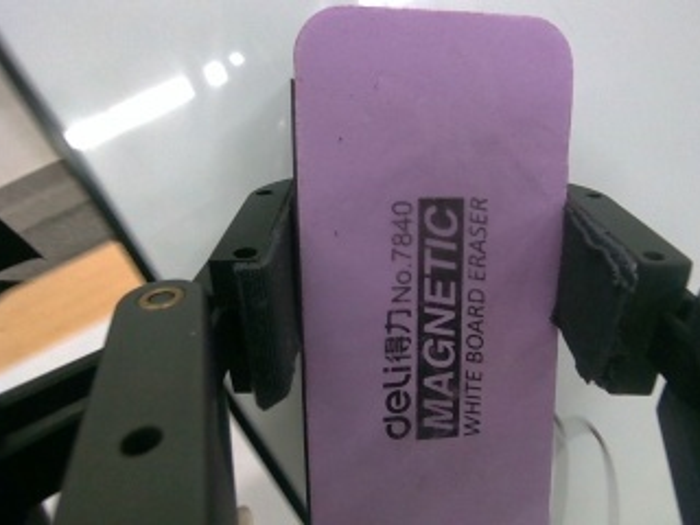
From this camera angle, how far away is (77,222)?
4.427ft

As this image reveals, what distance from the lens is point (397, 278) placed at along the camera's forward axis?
95mm

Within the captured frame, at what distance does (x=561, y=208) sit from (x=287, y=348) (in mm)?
61

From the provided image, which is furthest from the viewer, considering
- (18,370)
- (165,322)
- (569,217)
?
(18,370)

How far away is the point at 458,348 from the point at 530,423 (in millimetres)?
25

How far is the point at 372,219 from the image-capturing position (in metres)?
0.09

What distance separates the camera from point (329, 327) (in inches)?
3.75

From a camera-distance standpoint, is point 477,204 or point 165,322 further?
point 477,204

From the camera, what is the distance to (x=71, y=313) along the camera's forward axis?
1.245 ft

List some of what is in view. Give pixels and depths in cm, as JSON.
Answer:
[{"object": "purple magnetic whiteboard eraser", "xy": [434, 263], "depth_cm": 9.4}]

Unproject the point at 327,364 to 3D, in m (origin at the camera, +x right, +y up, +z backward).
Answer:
(-0.004, -0.020, -0.097)

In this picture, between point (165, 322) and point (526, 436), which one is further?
point (526, 436)

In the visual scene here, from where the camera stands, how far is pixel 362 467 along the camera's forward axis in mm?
101

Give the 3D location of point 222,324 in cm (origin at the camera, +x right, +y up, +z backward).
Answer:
(-2.1, -1.0, -8.1)

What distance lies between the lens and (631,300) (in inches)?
2.90

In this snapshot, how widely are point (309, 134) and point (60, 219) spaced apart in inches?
58.86

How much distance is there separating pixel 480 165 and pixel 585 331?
0.124 feet

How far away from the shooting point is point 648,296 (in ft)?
0.24
